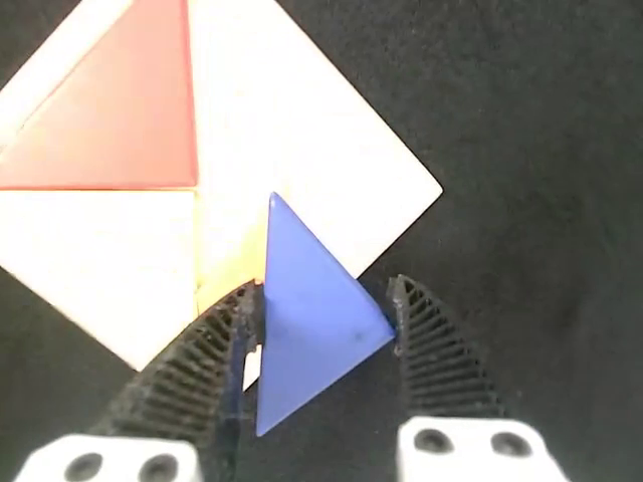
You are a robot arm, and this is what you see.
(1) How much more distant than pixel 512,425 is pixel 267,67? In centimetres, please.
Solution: 7.3 cm
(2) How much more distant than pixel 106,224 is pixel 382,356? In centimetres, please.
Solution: 3.0 cm
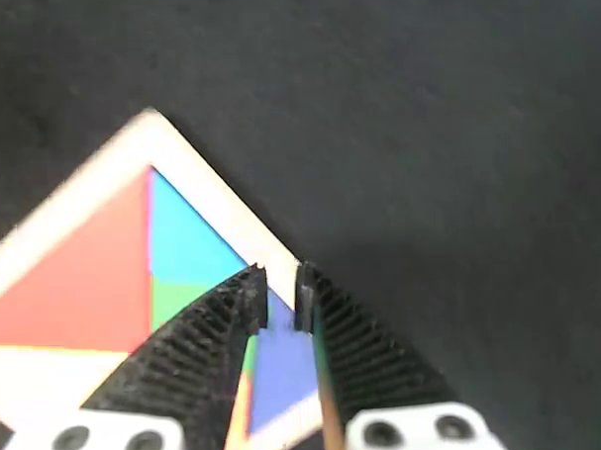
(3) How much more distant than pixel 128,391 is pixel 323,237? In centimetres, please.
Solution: 7.1 cm
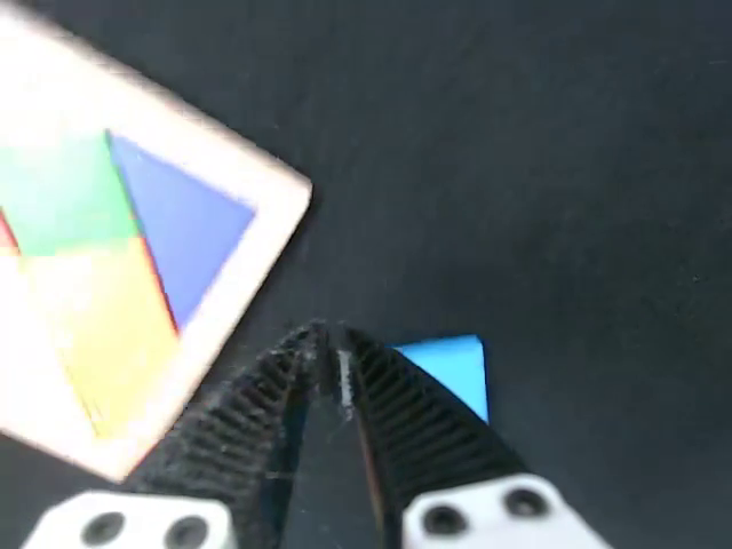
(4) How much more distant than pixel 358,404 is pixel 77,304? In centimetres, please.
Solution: 5.2 cm
